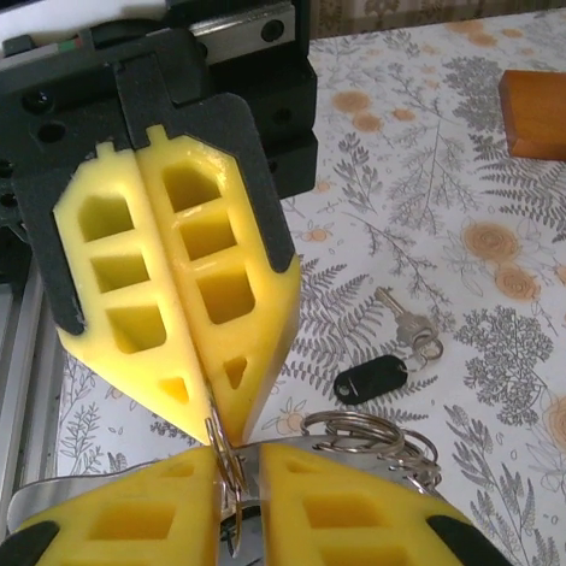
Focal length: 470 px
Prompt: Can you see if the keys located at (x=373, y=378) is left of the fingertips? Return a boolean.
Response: False

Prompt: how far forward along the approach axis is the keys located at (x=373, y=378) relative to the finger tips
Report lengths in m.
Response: 0.169 metres

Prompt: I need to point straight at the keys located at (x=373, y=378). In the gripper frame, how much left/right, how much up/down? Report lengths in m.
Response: Right by 0.085 metres / down by 0.101 metres

